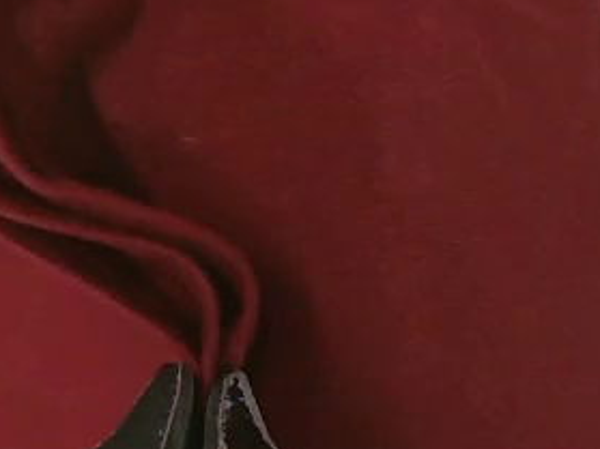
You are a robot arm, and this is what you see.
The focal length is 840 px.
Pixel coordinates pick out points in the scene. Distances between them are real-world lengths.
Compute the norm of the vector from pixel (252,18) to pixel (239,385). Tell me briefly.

Around 94 millimeters, point to point.

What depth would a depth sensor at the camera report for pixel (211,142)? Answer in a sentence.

The depth is 185 millimeters.

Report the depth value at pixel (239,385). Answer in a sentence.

It's roughly 129 millimeters from the lens.

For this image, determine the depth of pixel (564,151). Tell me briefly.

190 millimeters.

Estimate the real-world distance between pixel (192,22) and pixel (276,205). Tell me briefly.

~45 millimeters

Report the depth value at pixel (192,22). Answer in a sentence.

It's about 187 millimeters away.

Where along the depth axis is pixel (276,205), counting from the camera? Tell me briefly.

188 millimeters, roughly.

